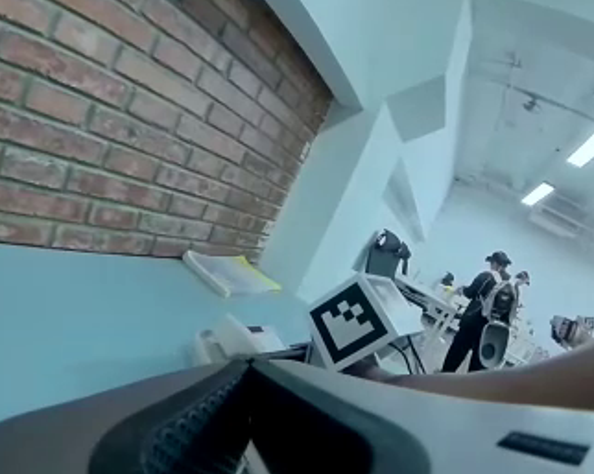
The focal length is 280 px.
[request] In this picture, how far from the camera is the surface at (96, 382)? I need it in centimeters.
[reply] About 25.4 cm.
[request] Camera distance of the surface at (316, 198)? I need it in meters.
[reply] I'd estimate 0.985 m.
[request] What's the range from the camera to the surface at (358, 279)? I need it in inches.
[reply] That's 9.6 in.
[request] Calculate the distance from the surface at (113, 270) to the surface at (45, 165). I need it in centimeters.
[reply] Around 24.3 cm, point to point.
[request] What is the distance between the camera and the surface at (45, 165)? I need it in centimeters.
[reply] Roughly 34.7 cm.
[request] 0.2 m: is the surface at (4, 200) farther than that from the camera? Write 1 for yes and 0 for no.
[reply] 1
